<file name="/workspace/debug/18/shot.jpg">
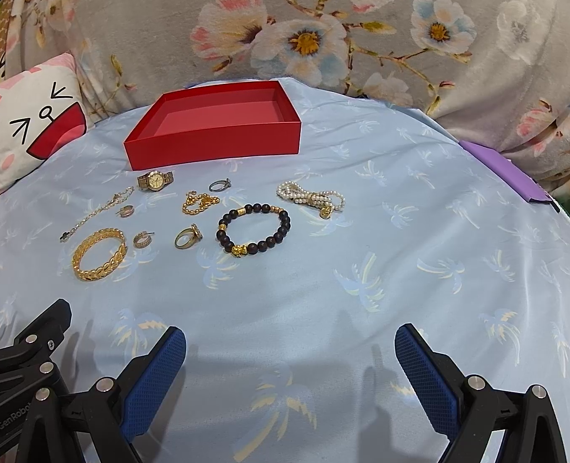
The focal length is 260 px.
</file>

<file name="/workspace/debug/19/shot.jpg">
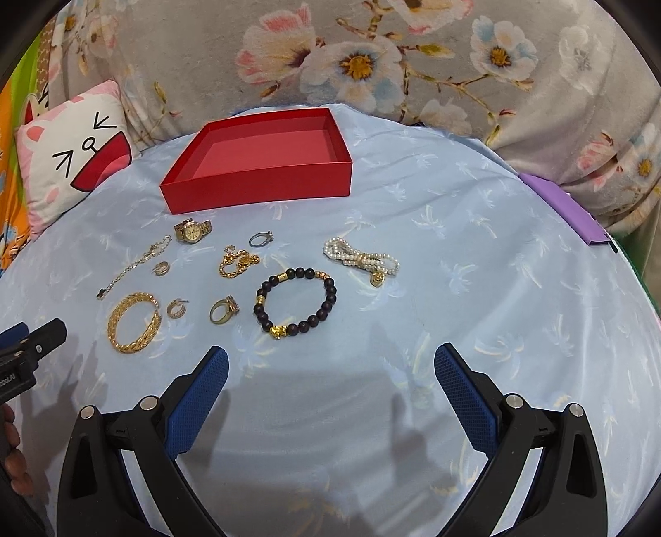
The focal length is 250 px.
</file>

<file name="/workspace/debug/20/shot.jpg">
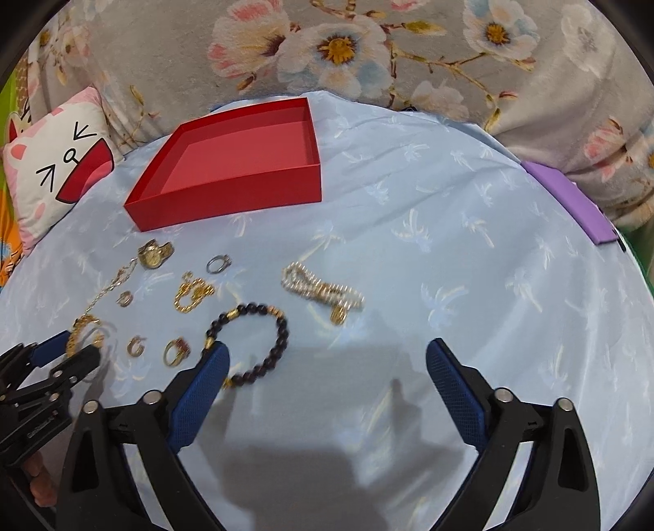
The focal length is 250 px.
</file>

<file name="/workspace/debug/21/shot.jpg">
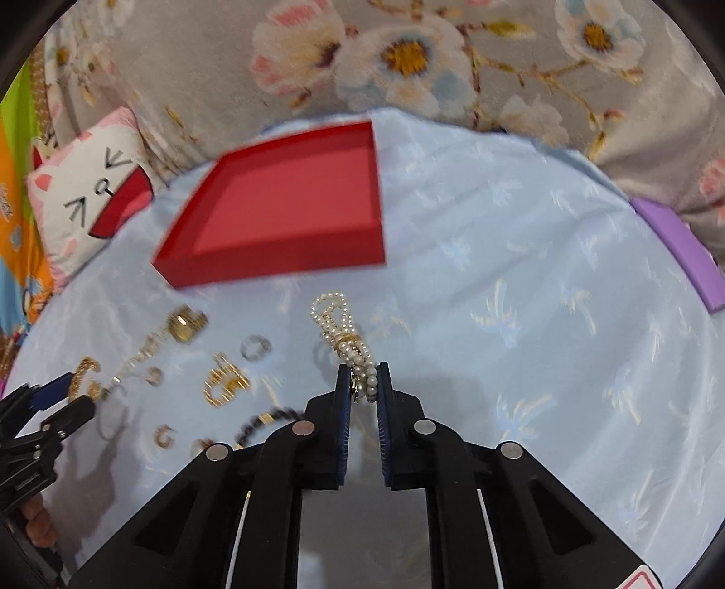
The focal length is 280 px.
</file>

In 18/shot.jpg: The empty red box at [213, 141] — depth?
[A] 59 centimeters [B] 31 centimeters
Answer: B
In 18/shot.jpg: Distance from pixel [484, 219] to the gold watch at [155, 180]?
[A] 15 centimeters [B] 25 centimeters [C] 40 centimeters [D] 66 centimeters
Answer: C
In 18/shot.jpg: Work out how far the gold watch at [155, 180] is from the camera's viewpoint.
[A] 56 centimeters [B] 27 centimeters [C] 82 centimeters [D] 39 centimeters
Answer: B
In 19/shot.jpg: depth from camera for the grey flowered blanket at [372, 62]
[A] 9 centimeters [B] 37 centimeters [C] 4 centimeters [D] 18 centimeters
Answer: B
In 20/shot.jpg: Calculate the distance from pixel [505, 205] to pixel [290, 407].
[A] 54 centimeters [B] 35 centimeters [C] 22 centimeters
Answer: B
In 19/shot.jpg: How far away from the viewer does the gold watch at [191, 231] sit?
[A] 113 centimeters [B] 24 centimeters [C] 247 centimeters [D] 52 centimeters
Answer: B
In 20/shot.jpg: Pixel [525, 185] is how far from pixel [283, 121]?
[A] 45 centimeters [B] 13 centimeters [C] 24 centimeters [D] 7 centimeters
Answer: A
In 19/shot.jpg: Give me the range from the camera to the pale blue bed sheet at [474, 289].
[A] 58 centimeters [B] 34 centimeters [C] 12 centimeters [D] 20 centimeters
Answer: D
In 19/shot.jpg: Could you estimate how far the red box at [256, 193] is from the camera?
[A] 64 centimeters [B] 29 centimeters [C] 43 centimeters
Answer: B
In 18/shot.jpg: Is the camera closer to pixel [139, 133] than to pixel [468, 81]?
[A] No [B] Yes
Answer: B
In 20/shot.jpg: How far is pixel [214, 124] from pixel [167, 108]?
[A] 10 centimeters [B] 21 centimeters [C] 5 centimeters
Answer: B
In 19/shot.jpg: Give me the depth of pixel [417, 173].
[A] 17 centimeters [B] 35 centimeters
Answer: B
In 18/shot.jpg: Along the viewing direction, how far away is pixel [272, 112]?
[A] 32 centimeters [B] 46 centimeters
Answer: B
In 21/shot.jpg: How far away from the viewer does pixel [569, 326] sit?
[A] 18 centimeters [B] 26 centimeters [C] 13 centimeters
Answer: A
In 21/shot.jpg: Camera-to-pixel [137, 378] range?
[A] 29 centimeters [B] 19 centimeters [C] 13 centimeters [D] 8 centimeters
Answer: B
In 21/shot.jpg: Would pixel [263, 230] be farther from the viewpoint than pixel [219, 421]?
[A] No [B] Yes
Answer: B
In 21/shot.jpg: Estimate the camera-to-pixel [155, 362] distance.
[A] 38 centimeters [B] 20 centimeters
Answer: B
